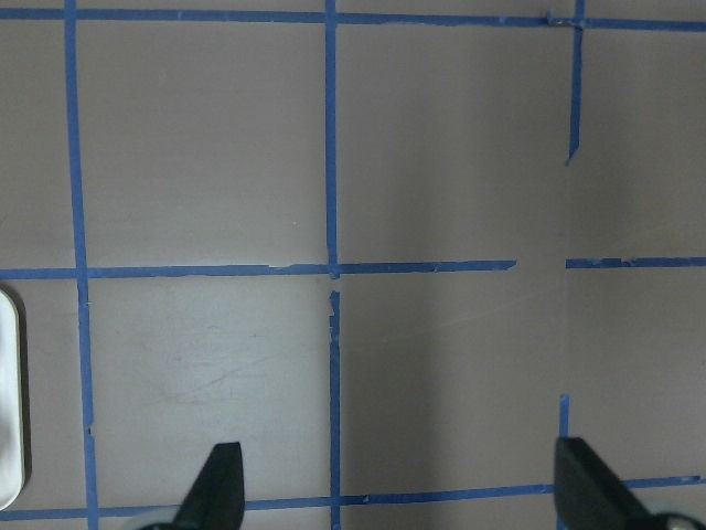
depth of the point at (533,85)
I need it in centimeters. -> 50.6
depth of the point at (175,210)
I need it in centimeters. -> 48.8
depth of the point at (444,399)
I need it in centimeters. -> 52.6
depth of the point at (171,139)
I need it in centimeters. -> 48.2
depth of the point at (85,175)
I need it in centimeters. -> 47.9
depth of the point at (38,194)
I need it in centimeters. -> 47.7
